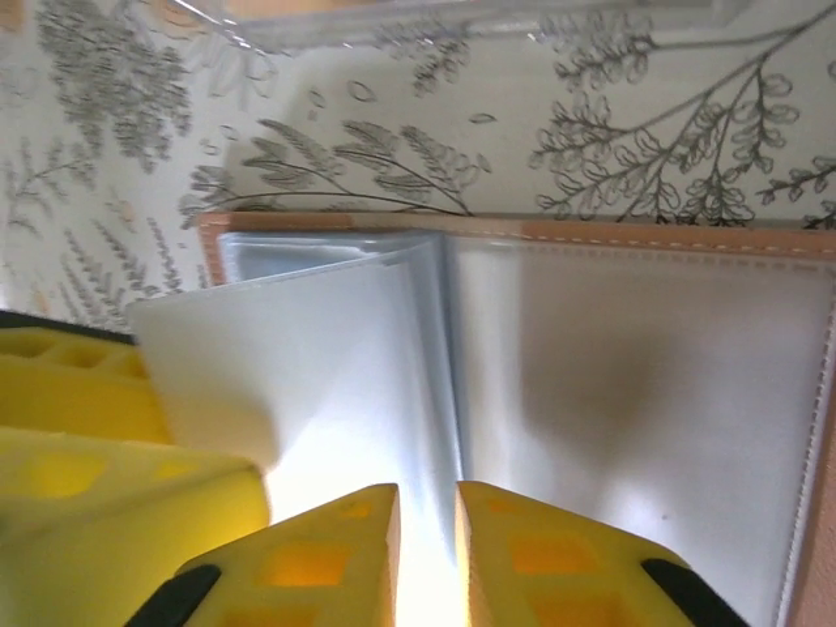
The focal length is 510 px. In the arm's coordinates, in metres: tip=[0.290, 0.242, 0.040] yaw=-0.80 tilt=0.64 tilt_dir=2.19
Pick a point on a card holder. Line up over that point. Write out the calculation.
Card holder: at (636, 388)
Where the gripper would land: (498, 438)
Offset right in the image ≈ 0.027 m
Offset up in the image ≈ 0.020 m
Image right, in the arm's axes = (cos(yaw), sin(yaw)) = (cos(-0.80), sin(-0.80)) = (0.697, -0.717)
Image up, in the arm's axes = (-sin(yaw), cos(yaw)) = (0.717, 0.697)
Move = offset right · image right + offset up · image up = 0.027 · (0.697, -0.717) + 0.020 · (0.717, 0.697) = (0.033, -0.005) m
Goal = tip + move = (0.290, 0.242) + (0.033, -0.005) = (0.323, 0.237) m
Distance to move = √(0.033² + (-0.005)²) = 0.033 m
Lined up before the move (within 0.02 m)? 0.033 ≥ 0.02, so no
